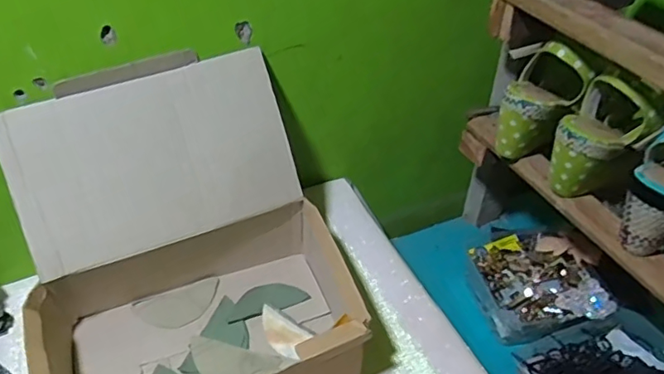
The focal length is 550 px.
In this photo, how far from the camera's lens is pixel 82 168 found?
0.59 m

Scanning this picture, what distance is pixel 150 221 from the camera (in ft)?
2.02

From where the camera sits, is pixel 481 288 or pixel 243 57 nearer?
pixel 243 57

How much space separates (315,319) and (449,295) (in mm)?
250

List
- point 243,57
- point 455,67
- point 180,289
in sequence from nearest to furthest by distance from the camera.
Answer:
point 243,57, point 180,289, point 455,67

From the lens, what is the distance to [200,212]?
24.77 inches

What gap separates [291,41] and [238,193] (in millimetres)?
197

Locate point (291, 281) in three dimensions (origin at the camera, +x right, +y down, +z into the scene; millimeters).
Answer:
(-54, 124, 712)

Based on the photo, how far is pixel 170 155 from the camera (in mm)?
618

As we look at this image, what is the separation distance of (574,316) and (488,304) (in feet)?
0.36

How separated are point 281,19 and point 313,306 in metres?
0.35

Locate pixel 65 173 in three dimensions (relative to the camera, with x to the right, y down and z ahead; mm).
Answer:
(-297, -15, 584)

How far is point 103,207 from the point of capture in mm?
600

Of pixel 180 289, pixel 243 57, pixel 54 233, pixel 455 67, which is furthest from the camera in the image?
pixel 455 67

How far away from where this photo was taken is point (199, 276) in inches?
27.62

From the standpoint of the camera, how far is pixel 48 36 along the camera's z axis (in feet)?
1.77

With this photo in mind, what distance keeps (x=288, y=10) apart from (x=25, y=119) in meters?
0.32

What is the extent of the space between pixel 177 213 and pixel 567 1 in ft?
1.55

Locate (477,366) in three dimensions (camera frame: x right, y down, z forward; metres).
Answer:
(0.157, 0.197, 0.614)

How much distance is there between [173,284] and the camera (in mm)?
695

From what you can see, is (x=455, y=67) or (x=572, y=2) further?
(x=455, y=67)

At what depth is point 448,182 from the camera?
930mm
